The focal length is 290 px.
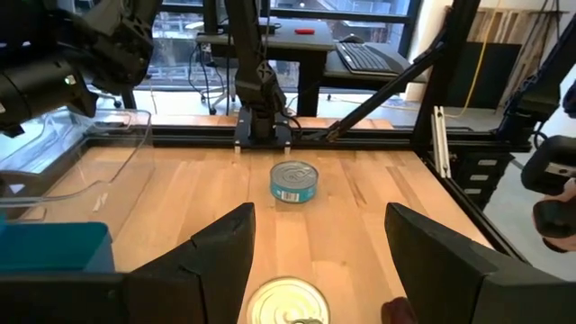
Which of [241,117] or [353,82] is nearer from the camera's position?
[241,117]

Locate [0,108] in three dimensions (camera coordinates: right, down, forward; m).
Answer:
(-0.225, -0.044, 0.224)

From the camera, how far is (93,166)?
564mm

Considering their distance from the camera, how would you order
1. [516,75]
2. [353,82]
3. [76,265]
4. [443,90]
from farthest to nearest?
[516,75], [353,82], [443,90], [76,265]

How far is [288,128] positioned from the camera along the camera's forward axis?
2.259 ft

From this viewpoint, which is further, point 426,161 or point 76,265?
point 426,161

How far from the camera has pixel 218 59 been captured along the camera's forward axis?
1.01 meters

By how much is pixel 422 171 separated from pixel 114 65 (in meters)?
0.58

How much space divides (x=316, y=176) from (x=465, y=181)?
0.45m

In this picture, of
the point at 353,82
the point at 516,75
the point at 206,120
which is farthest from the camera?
the point at 516,75

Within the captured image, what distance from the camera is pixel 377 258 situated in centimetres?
41.5

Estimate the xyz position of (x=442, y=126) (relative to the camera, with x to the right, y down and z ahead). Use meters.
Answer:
(0.331, -0.084, 0.632)

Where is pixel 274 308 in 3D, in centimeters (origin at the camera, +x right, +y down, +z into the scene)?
(-1.6, 15.0, 30.3)

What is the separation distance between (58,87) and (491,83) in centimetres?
427.7

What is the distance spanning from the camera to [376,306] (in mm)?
352

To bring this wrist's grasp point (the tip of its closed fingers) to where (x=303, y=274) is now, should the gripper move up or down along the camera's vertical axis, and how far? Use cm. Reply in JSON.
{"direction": "down", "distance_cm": 12.7}

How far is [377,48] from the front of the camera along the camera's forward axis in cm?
134.1

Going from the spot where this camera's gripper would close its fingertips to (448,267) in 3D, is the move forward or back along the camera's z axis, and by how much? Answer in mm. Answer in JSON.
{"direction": "back", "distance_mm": 41}

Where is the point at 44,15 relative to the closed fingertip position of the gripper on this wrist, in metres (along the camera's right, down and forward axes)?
(-0.211, -0.141, 0.126)

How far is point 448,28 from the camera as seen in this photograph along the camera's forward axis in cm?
55.0

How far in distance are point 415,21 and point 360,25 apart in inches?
25.92

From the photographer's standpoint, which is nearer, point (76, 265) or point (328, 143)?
point (76, 265)

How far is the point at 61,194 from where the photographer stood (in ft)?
1.60

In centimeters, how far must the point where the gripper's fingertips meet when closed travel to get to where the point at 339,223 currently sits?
37.8

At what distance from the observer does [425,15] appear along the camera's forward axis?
3.34 meters

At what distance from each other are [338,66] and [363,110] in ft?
1.66

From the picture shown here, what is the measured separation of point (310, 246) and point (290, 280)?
4.18 inches
